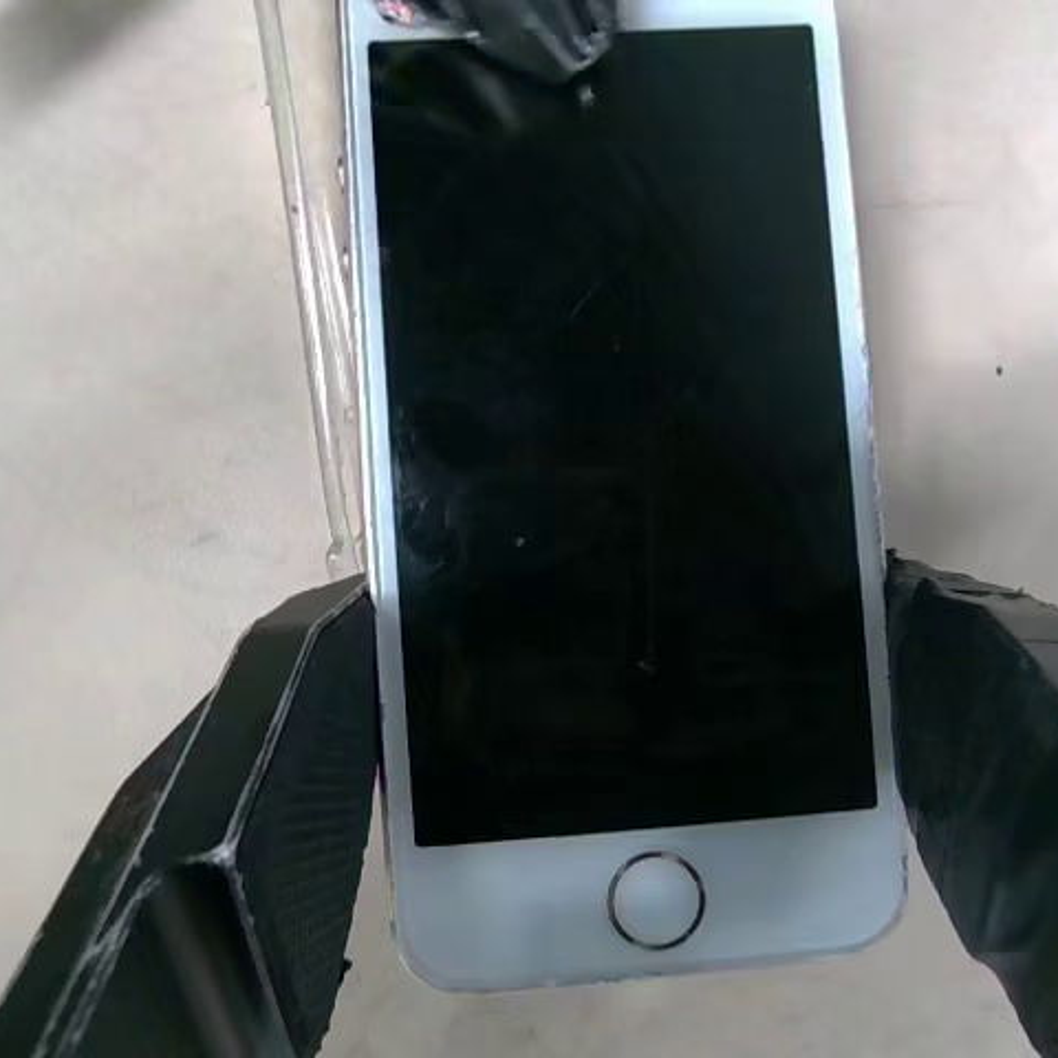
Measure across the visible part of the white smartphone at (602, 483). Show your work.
Physical size ≈ 5.3 cm
Opposite edges: (366, 499), (874, 465)
Size in pixels = √((874 - 366)² + (499 - 465)²) = 509 px
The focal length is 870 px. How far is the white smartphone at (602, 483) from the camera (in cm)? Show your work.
Depth = focal length · physical size / size in pixels = 870 · 5.3 / 509 = 9.1 cm
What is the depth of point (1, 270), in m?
0.11
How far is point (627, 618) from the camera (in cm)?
8.9
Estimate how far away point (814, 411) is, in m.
0.09
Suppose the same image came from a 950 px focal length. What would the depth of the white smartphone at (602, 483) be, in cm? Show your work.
Depth = focal length · physical size / size in pixels = 950 · 5.3 / 509 = 9.9 cm
